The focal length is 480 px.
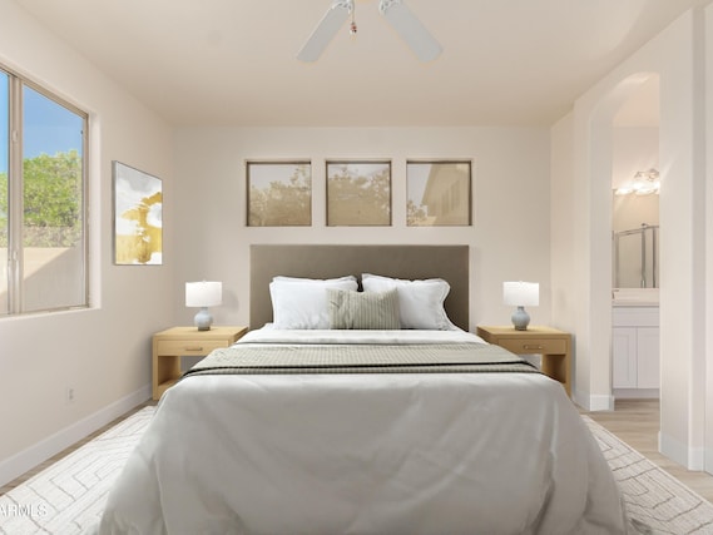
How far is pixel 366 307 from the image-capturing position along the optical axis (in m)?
3.75

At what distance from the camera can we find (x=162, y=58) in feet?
10.8

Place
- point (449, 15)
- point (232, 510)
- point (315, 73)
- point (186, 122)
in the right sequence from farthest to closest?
point (186, 122) → point (315, 73) → point (449, 15) → point (232, 510)

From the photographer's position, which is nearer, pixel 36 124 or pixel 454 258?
pixel 36 124

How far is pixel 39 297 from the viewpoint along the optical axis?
299 cm

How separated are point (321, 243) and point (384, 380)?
2717 mm

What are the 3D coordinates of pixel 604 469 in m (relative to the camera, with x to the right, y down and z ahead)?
(1.07, 0.87, 2.08)

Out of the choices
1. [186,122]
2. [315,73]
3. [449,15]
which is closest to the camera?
[449,15]

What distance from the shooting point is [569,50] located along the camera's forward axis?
319cm

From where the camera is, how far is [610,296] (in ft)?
13.1

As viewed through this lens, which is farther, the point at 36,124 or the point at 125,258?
the point at 125,258

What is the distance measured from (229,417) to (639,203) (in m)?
4.43

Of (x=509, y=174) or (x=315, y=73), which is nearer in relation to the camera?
(x=315, y=73)

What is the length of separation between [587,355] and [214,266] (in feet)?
11.6

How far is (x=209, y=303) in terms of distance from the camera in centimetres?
425

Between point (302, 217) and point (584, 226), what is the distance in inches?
103

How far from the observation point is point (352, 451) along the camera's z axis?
2027 millimetres

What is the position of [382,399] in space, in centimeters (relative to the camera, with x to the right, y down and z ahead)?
(12, 58, 211)

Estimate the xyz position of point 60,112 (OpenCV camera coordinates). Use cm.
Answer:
(-197, -104, 322)

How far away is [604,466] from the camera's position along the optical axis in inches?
82.0

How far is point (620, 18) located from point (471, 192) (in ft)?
7.32

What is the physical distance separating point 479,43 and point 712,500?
287 centimetres

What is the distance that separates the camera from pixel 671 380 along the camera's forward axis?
2.96m
